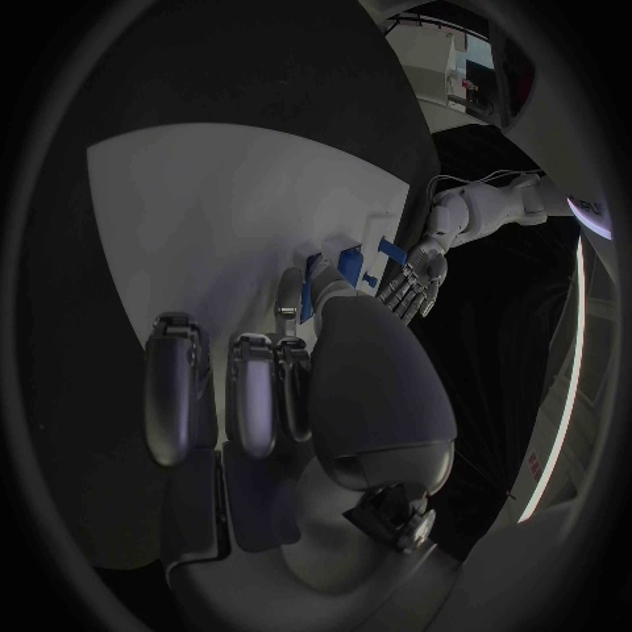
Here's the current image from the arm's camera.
[request] What's the additional depth of pixel (381, 184) compared with pixel (161, 281)? Give it in m. Just the number.
[reply] 0.133
[request] Need the farther of pixel (369, 121) and pixel (420, 163) from the camera.
[reply] pixel (420, 163)
[request] camera to pixel (327, 184) distance pls
Give it in m. Just the number.
[reply] 0.129
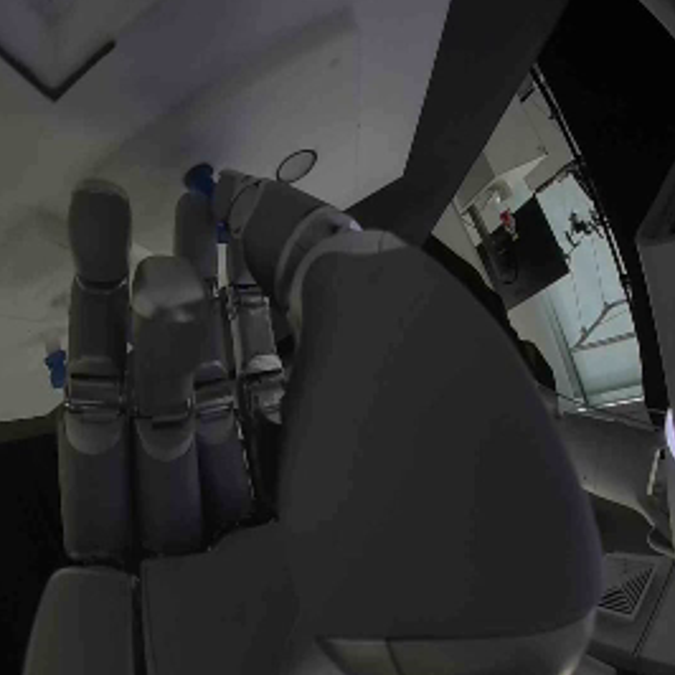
[request] What's the additional depth of pixel (539, 125) compared with pixel (430, 19)? Give it in m. Just the number.
[reply] 2.236
[request] Need the farther of pixel (74, 133) and pixel (199, 115) from the camera.
[reply] pixel (199, 115)
[request] camera to pixel (562, 156) distance pls
Give it in m. Just the number.
[reply] 2.385
